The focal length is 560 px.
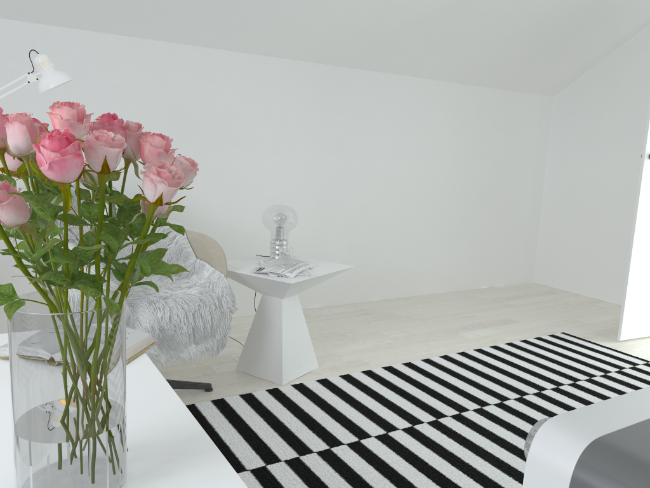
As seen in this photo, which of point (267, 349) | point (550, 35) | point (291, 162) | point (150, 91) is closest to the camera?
point (267, 349)

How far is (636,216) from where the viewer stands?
3313mm

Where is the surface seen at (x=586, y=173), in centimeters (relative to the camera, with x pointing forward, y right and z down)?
(458, 213, -58)

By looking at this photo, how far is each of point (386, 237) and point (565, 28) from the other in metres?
1.90

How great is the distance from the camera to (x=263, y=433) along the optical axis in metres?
2.13

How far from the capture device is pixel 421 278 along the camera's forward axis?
437 cm

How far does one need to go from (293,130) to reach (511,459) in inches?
92.2

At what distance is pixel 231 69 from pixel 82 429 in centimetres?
283

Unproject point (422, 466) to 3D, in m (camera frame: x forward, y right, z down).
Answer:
(1.95, 0.34, 0.77)

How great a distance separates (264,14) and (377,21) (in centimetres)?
71

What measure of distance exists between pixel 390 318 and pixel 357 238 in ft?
2.04

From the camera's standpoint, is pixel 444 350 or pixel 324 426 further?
pixel 444 350

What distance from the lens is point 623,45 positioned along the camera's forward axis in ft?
14.0

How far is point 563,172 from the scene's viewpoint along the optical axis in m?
4.76

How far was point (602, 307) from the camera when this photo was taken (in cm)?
429

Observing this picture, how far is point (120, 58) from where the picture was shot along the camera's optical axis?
300 centimetres

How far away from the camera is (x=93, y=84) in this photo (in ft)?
9.71

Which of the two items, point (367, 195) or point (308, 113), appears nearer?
point (308, 113)

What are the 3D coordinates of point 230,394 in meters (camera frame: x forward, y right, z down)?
(2.46, -0.41, 0.66)

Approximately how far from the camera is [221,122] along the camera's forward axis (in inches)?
132

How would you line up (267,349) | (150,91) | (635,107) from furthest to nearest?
1. (635,107)
2. (150,91)
3. (267,349)

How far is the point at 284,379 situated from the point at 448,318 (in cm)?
158
